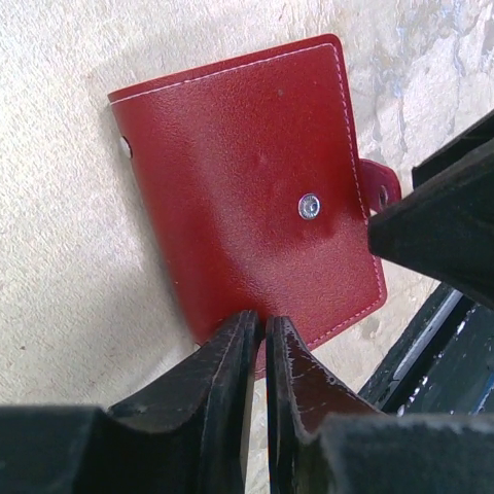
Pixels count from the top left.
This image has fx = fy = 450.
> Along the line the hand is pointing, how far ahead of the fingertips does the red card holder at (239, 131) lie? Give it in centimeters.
To be level with the red card holder at (239, 131), the gripper must still advance 3.7 centimeters.
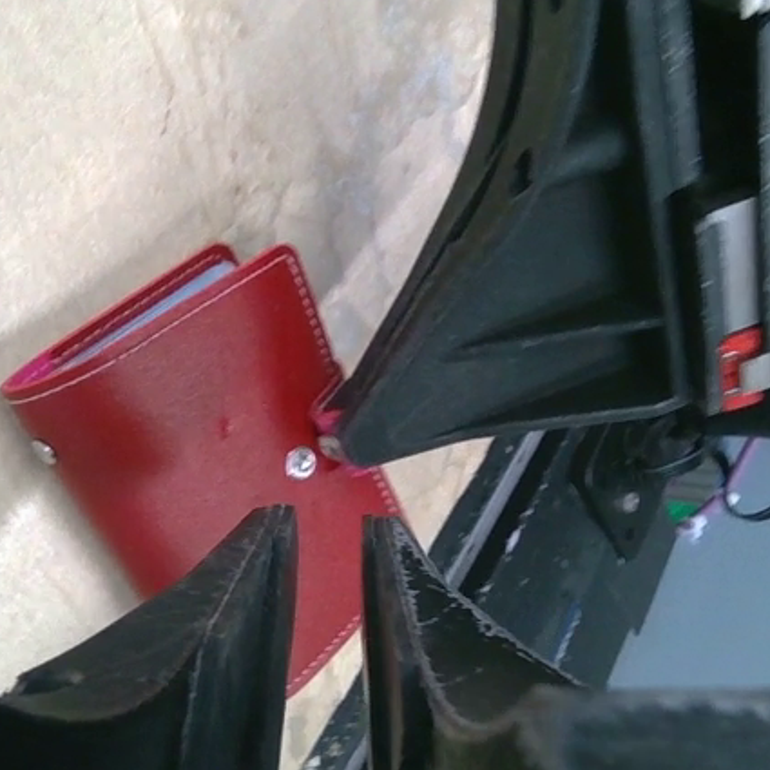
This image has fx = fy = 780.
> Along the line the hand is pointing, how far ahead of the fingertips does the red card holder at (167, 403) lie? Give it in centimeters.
To be level with the red card holder at (167, 403), the gripper must still advance 3.8 centimeters.
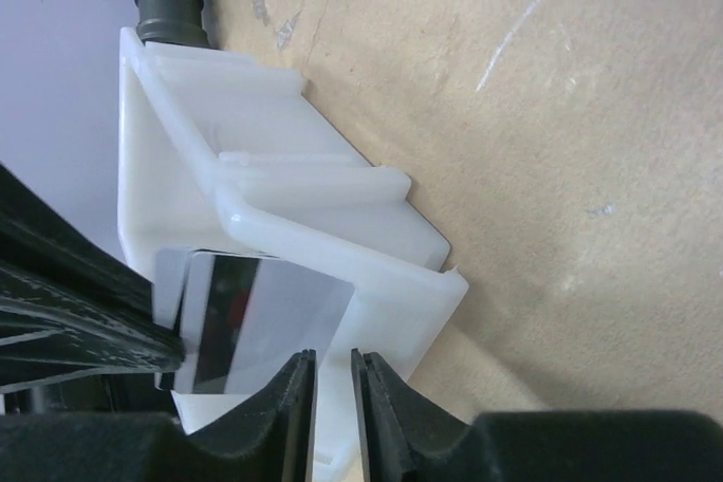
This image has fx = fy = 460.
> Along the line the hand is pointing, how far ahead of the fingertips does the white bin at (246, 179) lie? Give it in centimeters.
To be level with the white bin at (246, 179), the gripper must still advance 2.7 centimeters.
